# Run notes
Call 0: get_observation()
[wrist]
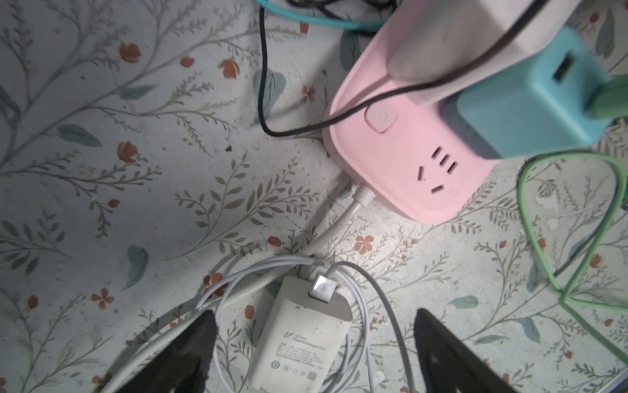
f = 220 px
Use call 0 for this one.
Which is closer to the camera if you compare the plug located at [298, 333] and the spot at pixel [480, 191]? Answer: The plug located at [298, 333].
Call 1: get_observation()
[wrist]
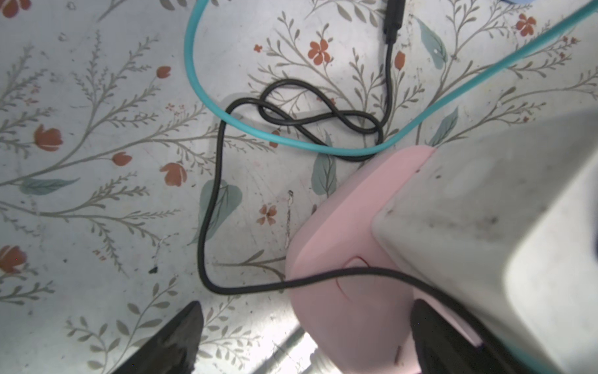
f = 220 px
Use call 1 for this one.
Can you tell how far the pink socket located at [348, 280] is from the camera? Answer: 9.2 centimeters.
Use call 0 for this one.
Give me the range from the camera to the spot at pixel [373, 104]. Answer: 11.7 centimeters.
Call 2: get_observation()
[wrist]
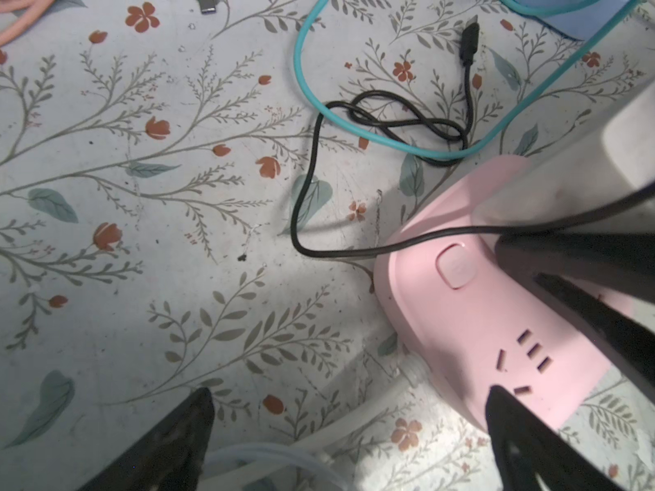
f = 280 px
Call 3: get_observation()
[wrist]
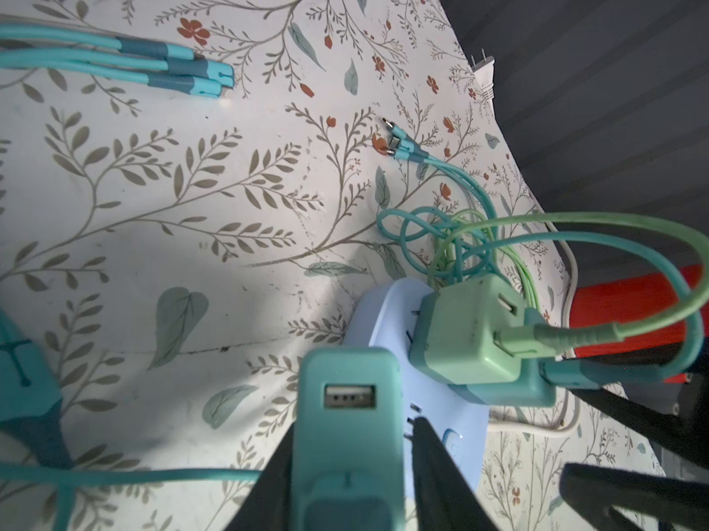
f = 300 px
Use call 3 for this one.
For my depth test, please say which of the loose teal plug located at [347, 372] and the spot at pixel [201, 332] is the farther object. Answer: The spot at pixel [201, 332].
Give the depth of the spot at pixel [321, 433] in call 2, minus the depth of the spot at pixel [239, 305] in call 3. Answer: -2.2 centimeters.
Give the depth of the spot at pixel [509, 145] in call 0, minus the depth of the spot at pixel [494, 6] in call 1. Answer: -3.0 centimeters.
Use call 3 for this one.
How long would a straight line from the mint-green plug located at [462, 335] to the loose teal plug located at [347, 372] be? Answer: 7.1 centimeters.
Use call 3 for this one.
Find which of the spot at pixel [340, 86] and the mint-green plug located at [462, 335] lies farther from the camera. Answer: The spot at pixel [340, 86].
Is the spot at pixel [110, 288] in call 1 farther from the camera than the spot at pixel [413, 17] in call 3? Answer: Nope.
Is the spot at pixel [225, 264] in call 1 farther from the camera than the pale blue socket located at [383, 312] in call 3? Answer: Nope.
